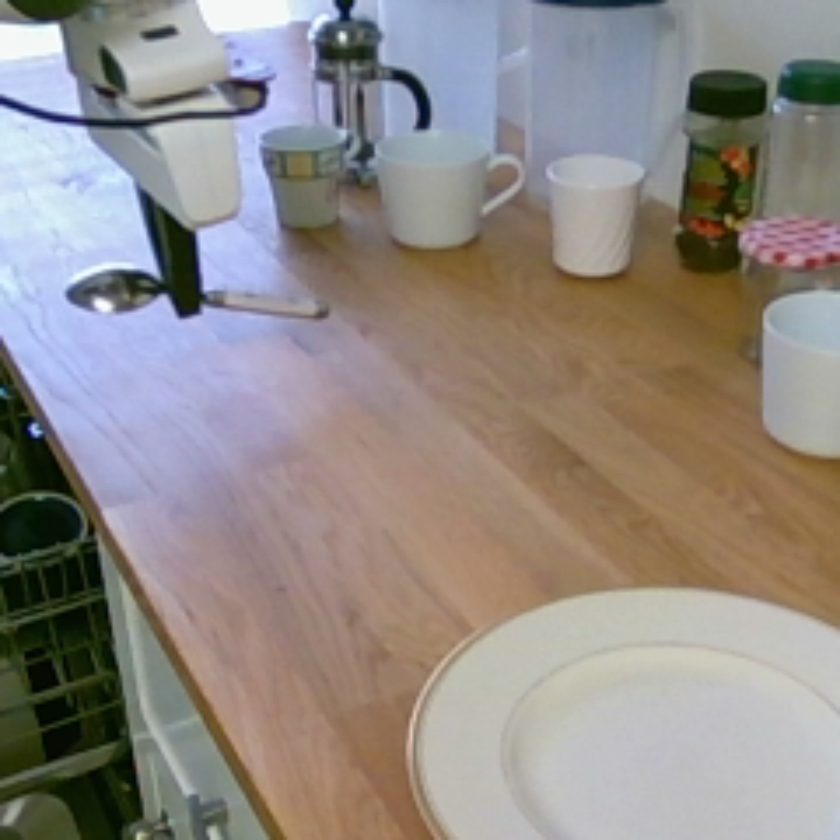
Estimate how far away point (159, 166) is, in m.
0.828
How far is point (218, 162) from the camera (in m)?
0.804
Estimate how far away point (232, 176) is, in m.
0.813
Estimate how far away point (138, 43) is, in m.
0.787
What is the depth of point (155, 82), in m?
0.774
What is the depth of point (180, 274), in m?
0.920
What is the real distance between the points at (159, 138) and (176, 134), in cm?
1.0
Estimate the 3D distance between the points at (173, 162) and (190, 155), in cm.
1.1
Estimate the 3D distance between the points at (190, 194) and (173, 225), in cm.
9.3
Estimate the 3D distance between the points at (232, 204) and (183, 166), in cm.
3.9
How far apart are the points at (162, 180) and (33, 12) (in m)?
0.139
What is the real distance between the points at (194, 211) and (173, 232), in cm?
9.2
